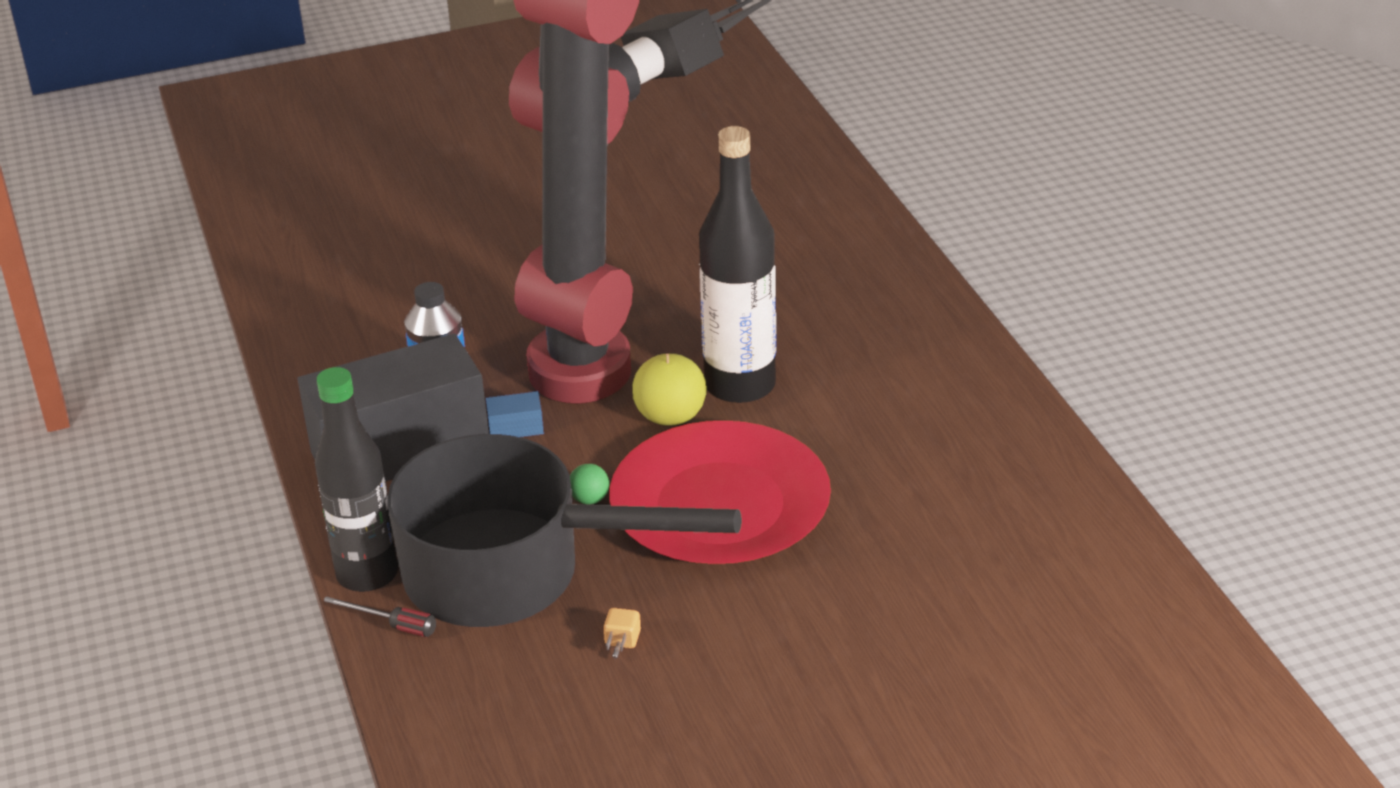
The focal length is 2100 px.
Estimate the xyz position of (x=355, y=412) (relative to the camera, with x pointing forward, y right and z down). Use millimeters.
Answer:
(1880, -309, 17)

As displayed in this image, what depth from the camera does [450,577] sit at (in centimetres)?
189.9

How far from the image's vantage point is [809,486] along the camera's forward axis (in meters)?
2.057

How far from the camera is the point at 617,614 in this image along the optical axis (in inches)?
74.96

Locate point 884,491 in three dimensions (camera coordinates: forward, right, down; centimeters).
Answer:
(207.0, 18.2, 9.6)

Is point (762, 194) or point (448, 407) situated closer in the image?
point (448, 407)

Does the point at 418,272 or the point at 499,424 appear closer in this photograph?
the point at 499,424

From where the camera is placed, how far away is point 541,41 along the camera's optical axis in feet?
6.728

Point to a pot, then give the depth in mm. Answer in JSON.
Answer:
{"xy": [501, 510], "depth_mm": 2058}

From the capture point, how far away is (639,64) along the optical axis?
7.094ft

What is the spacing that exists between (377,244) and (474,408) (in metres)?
0.426

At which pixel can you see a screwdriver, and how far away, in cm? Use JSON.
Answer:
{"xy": [398, 618], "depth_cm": 191.9}

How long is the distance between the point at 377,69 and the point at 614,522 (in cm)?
110.1

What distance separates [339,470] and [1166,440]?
1.839 m

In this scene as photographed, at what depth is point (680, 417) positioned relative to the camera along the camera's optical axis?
2.134 metres

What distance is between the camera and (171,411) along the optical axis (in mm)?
3522

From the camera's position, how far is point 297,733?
2928 millimetres

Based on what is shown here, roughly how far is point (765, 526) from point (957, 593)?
201 millimetres

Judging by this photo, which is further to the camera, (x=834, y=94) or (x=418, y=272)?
(x=834, y=94)
